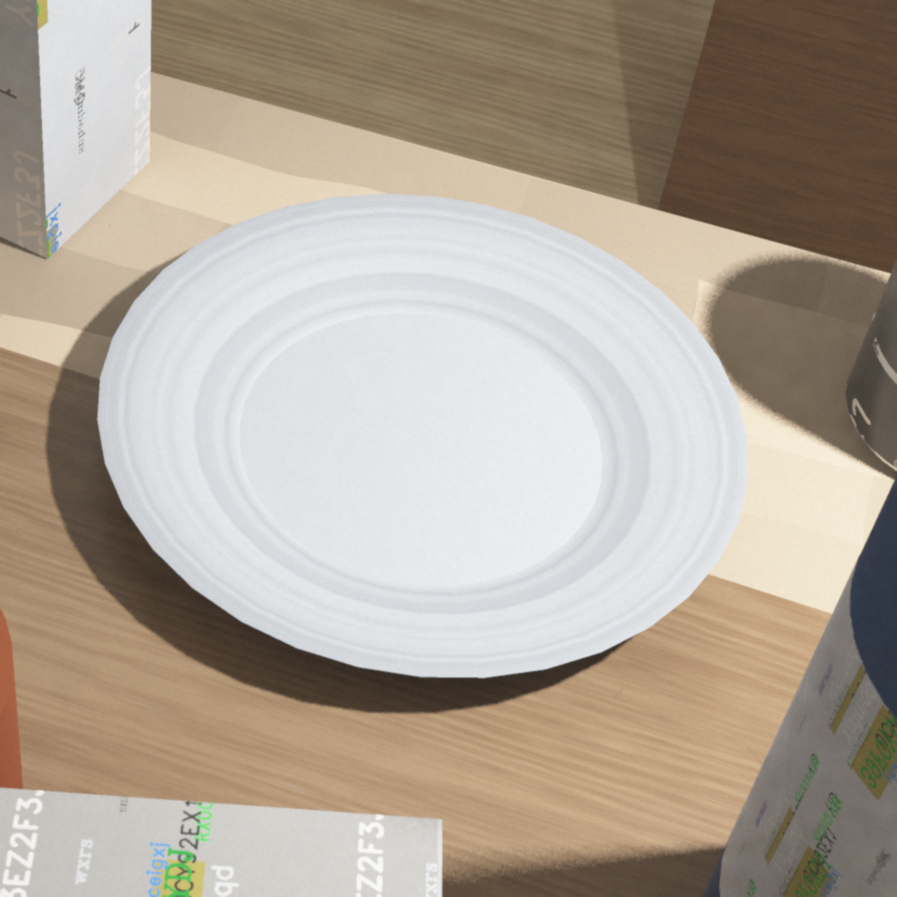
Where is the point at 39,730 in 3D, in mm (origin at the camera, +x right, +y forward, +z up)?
(-114, 522, -78)

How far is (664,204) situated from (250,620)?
1375 mm

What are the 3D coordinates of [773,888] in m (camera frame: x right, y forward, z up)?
(0.075, 0.433, -0.101)

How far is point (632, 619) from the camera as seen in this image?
1.808 ft

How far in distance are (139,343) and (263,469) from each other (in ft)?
0.192

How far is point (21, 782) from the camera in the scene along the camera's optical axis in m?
0.453

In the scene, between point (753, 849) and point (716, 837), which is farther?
point (716, 837)

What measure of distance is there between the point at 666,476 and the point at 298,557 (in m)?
0.122

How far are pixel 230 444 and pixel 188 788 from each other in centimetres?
12.3

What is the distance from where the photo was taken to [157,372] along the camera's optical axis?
0.598m

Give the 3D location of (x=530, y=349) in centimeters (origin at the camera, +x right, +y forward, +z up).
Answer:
(2.8, 64.2, 3.4)

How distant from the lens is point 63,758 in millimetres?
517

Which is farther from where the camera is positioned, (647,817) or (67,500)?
(67,500)

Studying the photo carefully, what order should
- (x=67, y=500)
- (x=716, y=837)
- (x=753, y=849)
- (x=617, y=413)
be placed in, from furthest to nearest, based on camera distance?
(x=617, y=413) → (x=67, y=500) → (x=716, y=837) → (x=753, y=849)

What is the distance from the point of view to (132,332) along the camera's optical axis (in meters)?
0.603

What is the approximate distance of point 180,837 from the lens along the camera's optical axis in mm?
295

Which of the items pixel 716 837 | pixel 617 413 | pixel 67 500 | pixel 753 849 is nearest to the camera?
pixel 753 849

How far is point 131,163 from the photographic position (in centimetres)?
67.7

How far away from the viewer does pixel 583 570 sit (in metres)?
0.574

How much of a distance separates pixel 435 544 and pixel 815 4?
1.196m

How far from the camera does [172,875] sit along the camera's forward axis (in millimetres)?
290

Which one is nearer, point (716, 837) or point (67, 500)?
point (716, 837)
